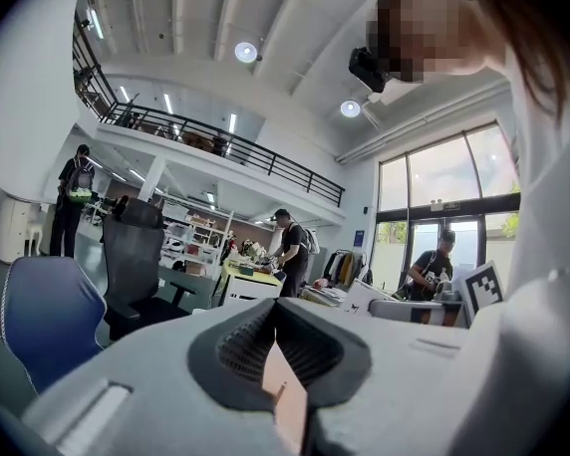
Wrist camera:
1. So how far away from us is point (369, 156) in this picture? Answer in m.
approximately 4.35 m
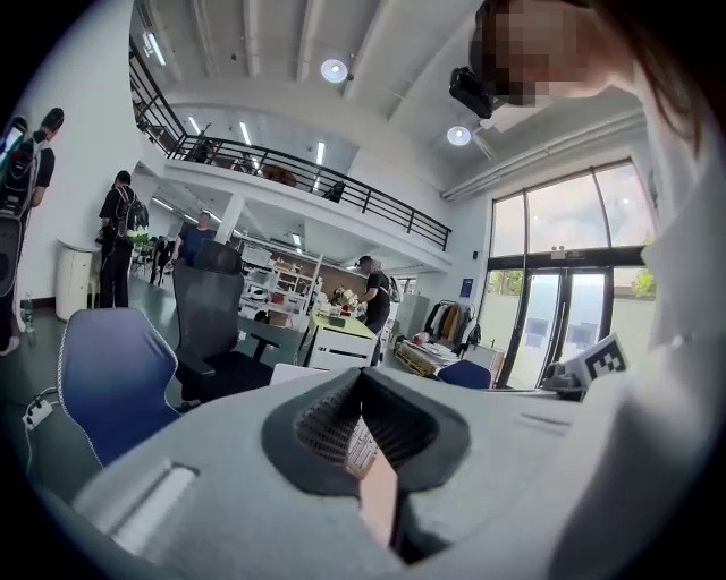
2. So how far away from us is point (251, 281) in this picture? Answer in m.
approximately 3.03 m
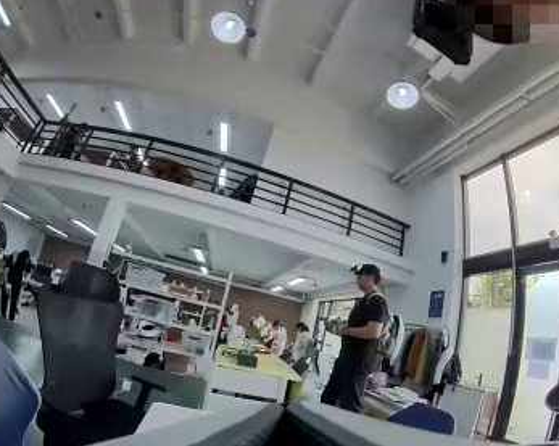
3. So how far away from us is point (471, 239) in this picture? Answer in m.
approximately 3.57 m
